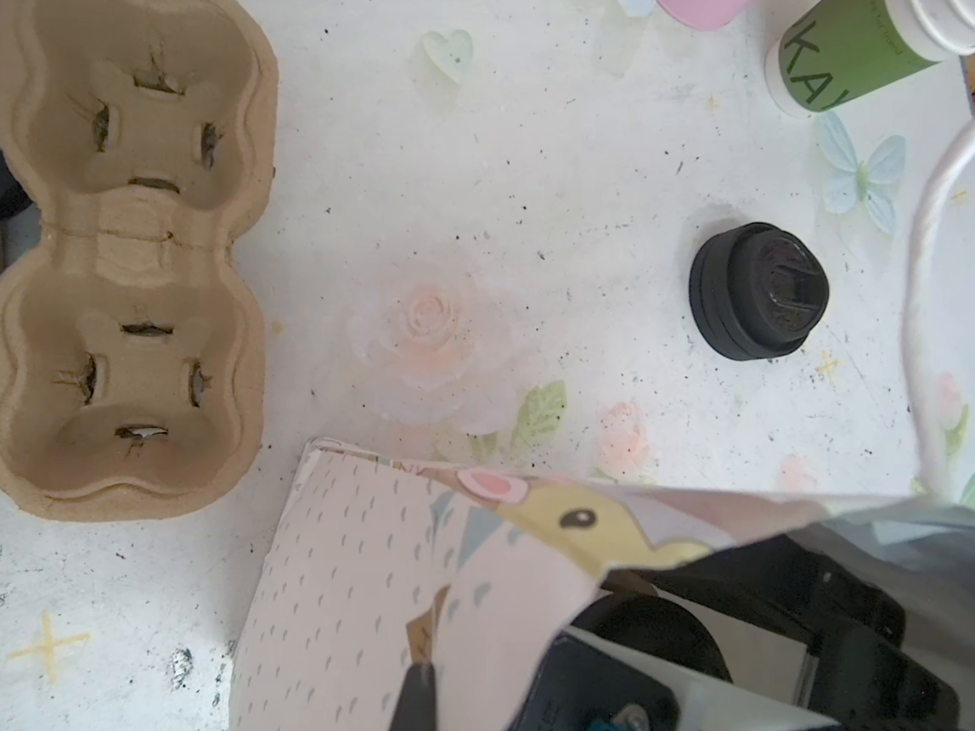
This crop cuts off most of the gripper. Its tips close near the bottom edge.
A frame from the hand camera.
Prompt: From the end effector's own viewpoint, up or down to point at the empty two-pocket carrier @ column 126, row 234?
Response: up

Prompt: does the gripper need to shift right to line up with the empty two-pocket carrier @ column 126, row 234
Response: no

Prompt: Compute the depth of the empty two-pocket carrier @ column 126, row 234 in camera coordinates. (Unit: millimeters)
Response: 234 millimeters

